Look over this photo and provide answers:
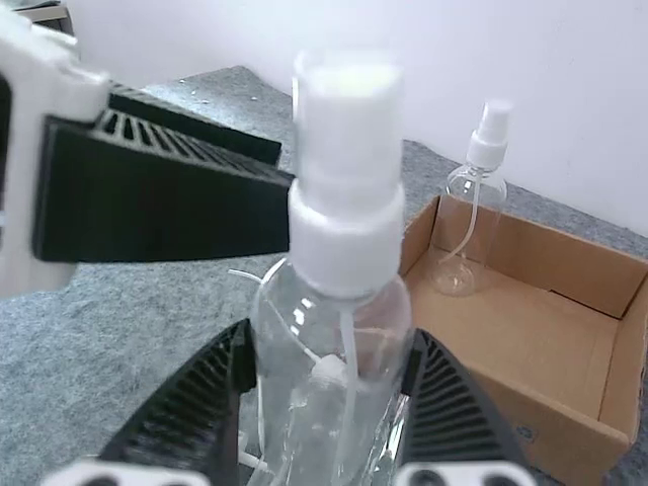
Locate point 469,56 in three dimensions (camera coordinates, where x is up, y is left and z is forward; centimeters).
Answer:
(23.2, -16.7, 56.4)

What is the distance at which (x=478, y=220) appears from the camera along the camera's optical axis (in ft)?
1.310

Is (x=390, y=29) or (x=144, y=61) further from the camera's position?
(x=144, y=61)

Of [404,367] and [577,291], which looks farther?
[577,291]

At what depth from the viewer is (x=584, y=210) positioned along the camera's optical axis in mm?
566

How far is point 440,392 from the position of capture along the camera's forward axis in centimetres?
9.9

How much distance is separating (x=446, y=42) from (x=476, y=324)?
1.206 feet

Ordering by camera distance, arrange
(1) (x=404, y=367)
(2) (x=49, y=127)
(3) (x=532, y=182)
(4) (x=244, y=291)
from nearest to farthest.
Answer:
1. (2) (x=49, y=127)
2. (1) (x=404, y=367)
3. (4) (x=244, y=291)
4. (3) (x=532, y=182)

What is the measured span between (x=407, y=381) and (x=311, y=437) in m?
0.030

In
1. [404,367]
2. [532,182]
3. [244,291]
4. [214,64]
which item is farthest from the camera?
[214,64]

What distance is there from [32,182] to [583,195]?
59.4 cm

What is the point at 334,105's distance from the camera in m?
0.071

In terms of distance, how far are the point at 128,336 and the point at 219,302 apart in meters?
0.077

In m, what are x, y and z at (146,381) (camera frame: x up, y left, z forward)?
(-0.102, 0.140, 0.343)

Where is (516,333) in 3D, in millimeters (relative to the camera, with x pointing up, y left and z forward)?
(-78, -160, 400)

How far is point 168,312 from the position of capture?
0.396 meters

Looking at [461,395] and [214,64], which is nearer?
[461,395]

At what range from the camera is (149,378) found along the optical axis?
13.57 inches

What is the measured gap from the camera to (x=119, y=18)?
3.411 feet

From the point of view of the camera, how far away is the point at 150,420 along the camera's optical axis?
8.7 centimetres

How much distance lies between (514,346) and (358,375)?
0.321 m

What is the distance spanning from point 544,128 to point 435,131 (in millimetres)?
146

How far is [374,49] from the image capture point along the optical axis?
657 mm
